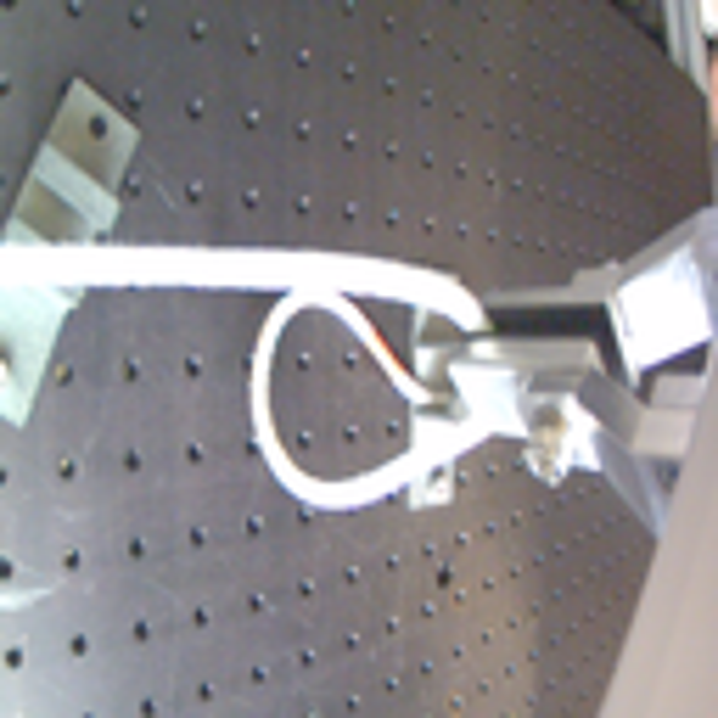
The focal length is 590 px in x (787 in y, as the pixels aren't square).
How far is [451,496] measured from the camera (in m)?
0.301

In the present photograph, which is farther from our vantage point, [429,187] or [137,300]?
[429,187]

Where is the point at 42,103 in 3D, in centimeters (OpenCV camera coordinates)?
(-10.8, -6.6, 17.8)

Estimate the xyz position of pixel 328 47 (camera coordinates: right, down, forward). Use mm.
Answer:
(-12, -105, 251)

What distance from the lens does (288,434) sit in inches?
9.55

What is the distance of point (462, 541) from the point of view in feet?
1.024

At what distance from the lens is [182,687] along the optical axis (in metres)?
0.213

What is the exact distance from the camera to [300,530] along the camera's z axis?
0.808ft

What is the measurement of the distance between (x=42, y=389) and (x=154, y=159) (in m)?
0.074

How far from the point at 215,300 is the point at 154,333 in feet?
0.088

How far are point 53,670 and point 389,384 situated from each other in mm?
172

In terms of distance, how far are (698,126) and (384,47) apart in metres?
0.443

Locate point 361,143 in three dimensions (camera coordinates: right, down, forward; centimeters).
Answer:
(0.4, -7.4, 26.4)

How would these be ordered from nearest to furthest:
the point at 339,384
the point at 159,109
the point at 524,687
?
the point at 159,109, the point at 339,384, the point at 524,687

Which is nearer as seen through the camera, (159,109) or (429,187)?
(159,109)

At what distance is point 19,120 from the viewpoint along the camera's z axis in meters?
0.174

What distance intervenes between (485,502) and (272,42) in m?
0.212

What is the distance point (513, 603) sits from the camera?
0.338m

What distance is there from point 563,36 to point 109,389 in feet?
1.113

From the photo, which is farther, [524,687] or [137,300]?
[524,687]

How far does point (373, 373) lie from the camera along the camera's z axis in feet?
0.883

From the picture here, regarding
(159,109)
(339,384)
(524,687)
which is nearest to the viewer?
(159,109)

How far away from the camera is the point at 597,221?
39.3 cm
